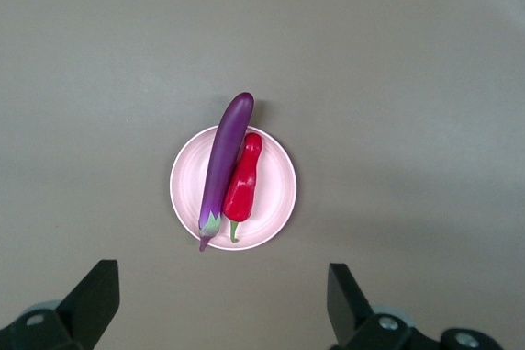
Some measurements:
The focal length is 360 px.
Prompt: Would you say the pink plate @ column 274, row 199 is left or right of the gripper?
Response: right

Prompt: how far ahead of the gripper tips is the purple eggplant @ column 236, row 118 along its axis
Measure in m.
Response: 0.351 meters

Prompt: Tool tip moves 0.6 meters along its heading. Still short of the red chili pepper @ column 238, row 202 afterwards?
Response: no

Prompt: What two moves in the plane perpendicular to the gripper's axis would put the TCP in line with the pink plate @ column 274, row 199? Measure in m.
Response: right by 0.055 meters / down by 0.053 meters

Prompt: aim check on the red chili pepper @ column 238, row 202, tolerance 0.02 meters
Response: no

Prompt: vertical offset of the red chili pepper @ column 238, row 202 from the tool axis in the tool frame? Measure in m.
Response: down by 0.048 meters

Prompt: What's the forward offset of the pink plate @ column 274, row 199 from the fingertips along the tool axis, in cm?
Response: 39.8 centimeters

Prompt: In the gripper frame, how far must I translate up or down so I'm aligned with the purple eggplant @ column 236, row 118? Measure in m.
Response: up by 0.076 meters

